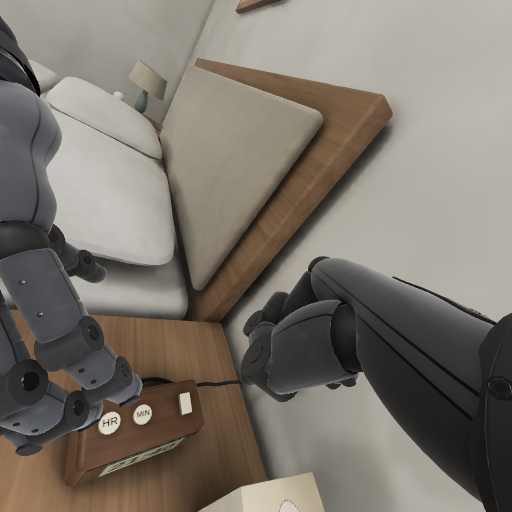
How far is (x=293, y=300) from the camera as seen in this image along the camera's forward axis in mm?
135

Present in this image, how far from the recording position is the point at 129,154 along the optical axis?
695 millimetres

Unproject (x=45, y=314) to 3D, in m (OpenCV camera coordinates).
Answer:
(-0.081, 0.022, 0.084)

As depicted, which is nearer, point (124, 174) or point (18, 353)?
point (18, 353)

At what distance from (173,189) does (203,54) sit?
1.342 meters

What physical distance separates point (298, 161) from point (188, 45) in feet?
7.311

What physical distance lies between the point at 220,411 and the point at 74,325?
1.330 feet

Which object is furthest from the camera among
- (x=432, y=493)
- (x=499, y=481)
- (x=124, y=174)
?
(x=124, y=174)

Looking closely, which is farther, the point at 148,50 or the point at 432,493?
the point at 148,50

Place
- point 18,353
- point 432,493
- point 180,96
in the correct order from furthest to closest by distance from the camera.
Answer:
point 180,96, point 432,493, point 18,353

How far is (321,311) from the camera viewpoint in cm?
8.5

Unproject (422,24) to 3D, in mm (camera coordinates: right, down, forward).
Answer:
(288, -400, 378)

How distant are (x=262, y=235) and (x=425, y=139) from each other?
0.995 feet

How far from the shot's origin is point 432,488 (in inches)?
9.27

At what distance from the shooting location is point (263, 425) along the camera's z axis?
0.414 metres

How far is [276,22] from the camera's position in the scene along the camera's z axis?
80.9cm

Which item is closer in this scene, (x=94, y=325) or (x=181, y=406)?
(x=94, y=325)

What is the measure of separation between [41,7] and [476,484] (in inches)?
105.97

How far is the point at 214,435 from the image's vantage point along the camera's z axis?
367 mm

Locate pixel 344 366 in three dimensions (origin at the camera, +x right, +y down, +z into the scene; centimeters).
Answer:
(3.2, 4.0, 7.9)

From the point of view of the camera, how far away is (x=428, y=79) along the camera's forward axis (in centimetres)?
34.7

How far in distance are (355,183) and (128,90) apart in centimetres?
236.3

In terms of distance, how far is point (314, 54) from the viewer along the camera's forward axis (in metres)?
0.586
